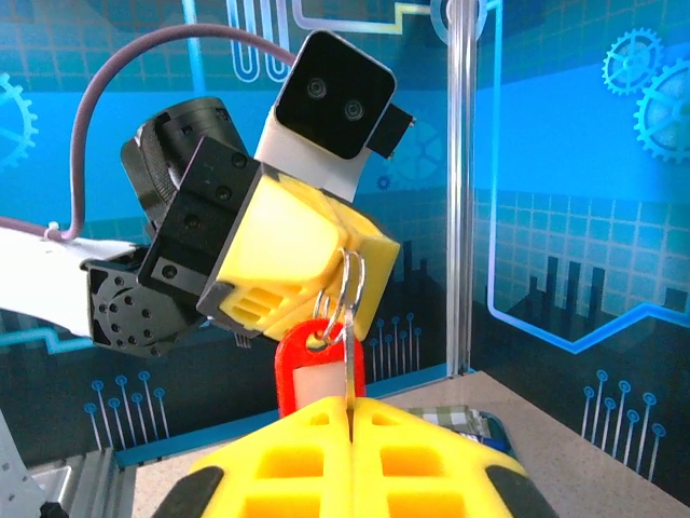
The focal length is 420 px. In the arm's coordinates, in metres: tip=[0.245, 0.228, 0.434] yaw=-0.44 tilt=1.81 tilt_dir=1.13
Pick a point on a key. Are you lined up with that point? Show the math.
Key: pixel (350, 372)
Going straight down, the gripper lands at: (352, 420)
Gap right in the picture ≈ 0.001 m
Gap up in the picture ≈ -0.004 m
Picture right, in the arm's axes = (cos(yaw), sin(yaw)) = (cos(-0.44), sin(-0.44)) = (0.905, -0.426)
Picture up, in the arm's axes = (-sin(yaw), cos(yaw)) = (0.426, 0.905)
Move = gap right * picture right + gap up * picture up = 0.001 * (0.905, -0.426) + (-0.004) * (0.426, 0.905) = (-0.001, -0.004) m
Goal = tip + move = (0.245, 0.228) + (-0.001, -0.004) = (0.244, 0.224) m
Distance to move = sqrt((-0.001)^2 + (-0.004)^2) = 0.004 m
Lined up (within 0.02 m)? 0.004 < 0.02, so yes
